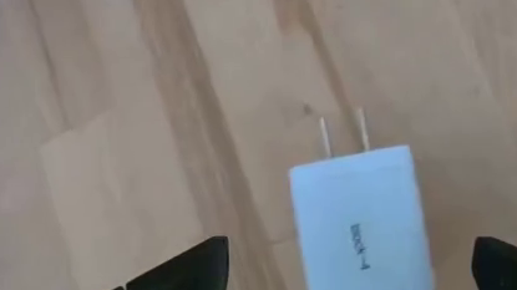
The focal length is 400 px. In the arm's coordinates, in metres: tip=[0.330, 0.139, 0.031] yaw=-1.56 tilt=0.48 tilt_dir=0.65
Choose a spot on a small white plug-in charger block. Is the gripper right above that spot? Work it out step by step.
Small white plug-in charger block: at (358, 212)
Spot straight below the gripper: (354, 248)
Error right in the picture ≈ 0.001 m
Error up in the picture ≈ 0.010 m
Picture right, in the arm's axes = (cos(yaw), sin(yaw)) = (cos(-1.56), sin(-1.56)) = (0.011, -1.000)
Picture up, in the arm's axes = (-sin(yaw), cos(yaw)) = (1.000, 0.011)
Move = error right × picture right + error up × picture up = 0.001 × (0.011, -1.000) + 0.010 × (1.000, 0.011) = (0.010, -0.001) m
Goal = tip + move = (0.330, 0.139) + (0.010, -0.001) = (0.340, 0.138) m
Length of the move = √(0.010² + (-0.001)²) = 0.010 m
Lined up (within 0.02 m)? 0.010 < 0.02, so yes
